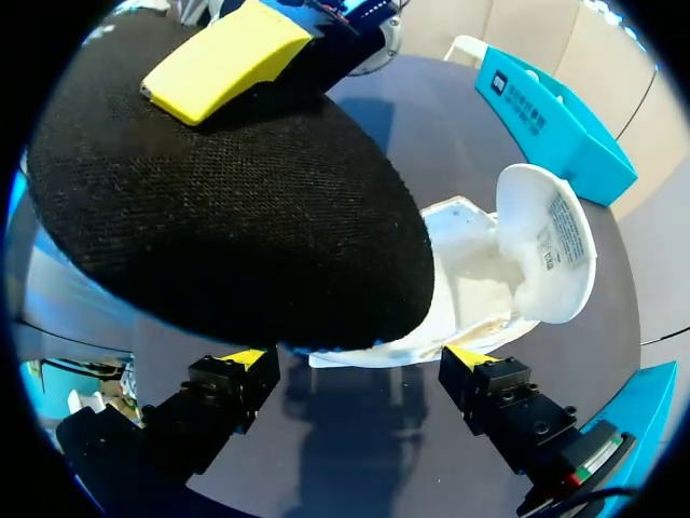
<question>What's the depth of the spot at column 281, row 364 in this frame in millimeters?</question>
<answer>193 millimeters</answer>
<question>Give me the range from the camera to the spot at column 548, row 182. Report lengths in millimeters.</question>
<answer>70 millimeters</answer>
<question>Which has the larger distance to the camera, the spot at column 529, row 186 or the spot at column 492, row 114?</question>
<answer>the spot at column 492, row 114</answer>
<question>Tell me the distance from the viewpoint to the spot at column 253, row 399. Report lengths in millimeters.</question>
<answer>73 millimeters</answer>
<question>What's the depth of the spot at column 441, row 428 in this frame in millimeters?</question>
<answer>170 millimeters</answer>
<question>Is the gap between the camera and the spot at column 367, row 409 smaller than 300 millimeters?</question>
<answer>yes</answer>
